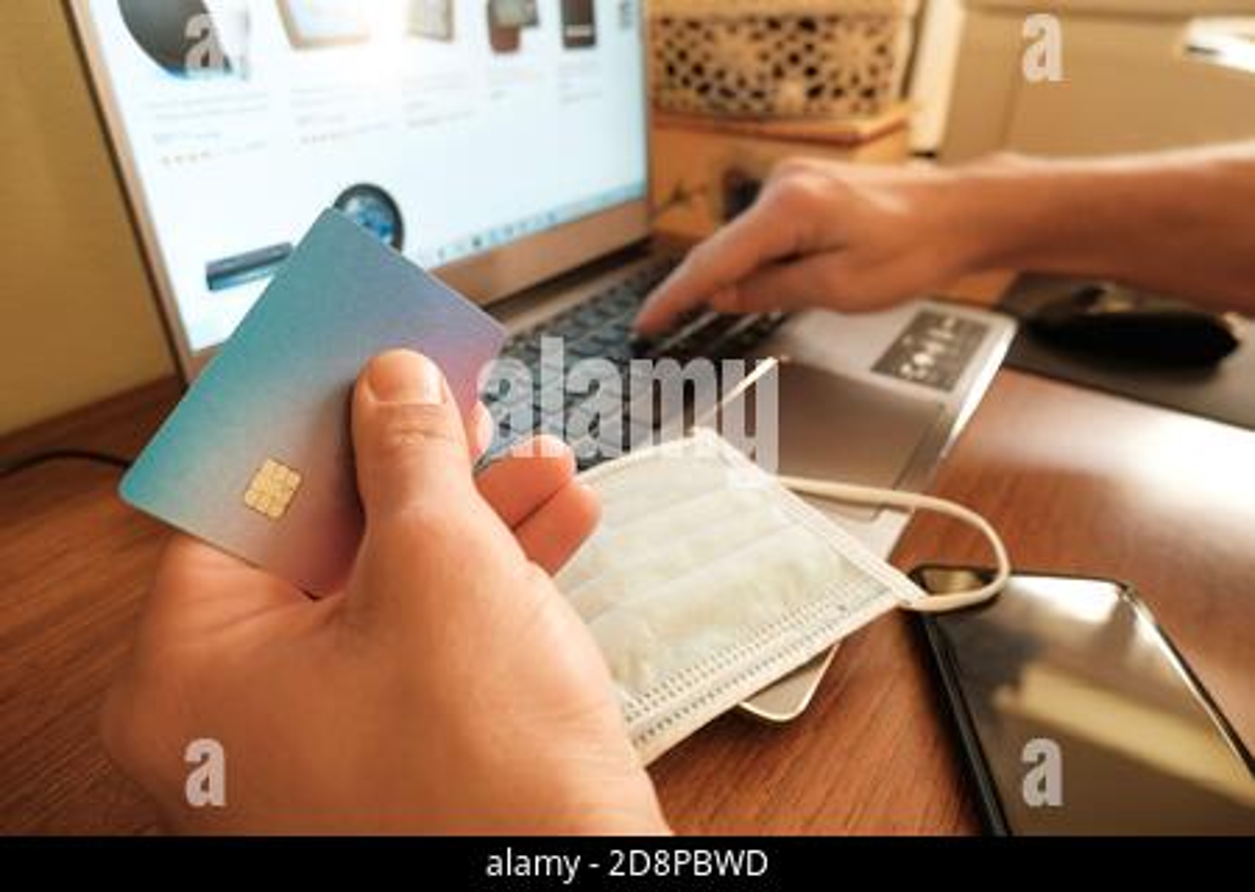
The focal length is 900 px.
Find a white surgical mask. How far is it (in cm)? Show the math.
Location: (715, 581)
Edge pixels: (575, 609), (999, 547)
Span in pixels = √((999 − 575)² + (609 − 547)²) = 429 px
Real span ≈ 13.3 cm
Depth = focal length × real span / span in pixels = 900 × 13.3 / 429 = 27.9 cm
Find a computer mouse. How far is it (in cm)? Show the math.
Location: (1136, 327)
Edge pixels: (1030, 316), (1239, 341)
Span in pixels = √((1239 − 1030)² + (341 − 316)²) = 210 px
Real span ≈ 10.2 cm
Depth = focal length × real span / span in pixels = 900 × 10.2 / 210 = 43.7 cm
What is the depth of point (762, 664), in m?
0.255
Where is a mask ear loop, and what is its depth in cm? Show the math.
Location: (918, 505)
Edge pixels: (779, 478), (1005, 586)
Span in pixels = √((1005 − 779)² + (586 − 478)²) = 250 px
Real span ≈ 9.0 cm
Depth = focal length × real span / span in pixels = 900 × 9.0 / 250 = 32.4 cm
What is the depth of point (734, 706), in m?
0.246
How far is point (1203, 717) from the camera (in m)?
0.248
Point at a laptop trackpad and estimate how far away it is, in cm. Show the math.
Location: (846, 430)
Edge pixels: (748, 402), (918, 447)
Span in pixels = √((918 − 748)² + (447 − 402)²) = 176 px
Real span ≈ 7.2 cm
Depth = focal length × real span / span in pixels = 900 × 7.2 / 176 = 36.8 cm
